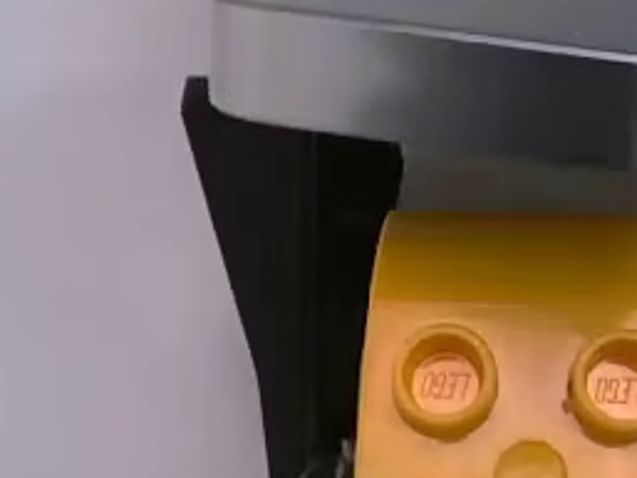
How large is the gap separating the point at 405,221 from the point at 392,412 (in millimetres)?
23

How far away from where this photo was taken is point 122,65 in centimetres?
23.7

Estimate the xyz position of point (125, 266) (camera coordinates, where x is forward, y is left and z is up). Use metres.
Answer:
(0.209, 0.038, -0.005)

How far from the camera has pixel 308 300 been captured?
5.56 inches

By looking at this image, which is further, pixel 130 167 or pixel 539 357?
pixel 130 167

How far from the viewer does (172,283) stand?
0.205 m

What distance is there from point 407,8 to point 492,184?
0.124m

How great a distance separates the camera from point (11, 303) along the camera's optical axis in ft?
0.689

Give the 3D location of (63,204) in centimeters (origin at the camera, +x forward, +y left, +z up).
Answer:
(22.0, 5.3, 0.8)

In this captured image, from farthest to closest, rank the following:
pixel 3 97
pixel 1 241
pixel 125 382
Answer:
1. pixel 3 97
2. pixel 1 241
3. pixel 125 382

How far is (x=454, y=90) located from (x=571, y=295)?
2.3cm

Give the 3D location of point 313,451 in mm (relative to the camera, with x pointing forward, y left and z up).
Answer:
(148, 0, -31)

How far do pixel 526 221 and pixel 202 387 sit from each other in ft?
0.346

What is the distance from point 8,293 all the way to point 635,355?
153 mm

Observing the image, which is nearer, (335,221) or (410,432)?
(410,432)

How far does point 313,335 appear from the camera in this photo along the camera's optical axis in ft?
0.468

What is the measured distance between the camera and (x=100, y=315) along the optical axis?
20.5 cm

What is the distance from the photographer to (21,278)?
0.212 m

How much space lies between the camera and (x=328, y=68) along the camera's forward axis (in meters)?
0.088

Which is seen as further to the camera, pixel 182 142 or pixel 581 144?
pixel 182 142

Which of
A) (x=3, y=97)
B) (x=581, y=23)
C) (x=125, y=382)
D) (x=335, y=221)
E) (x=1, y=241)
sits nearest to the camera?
(x=581, y=23)

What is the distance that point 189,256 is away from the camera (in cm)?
20.8

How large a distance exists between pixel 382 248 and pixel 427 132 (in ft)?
0.057
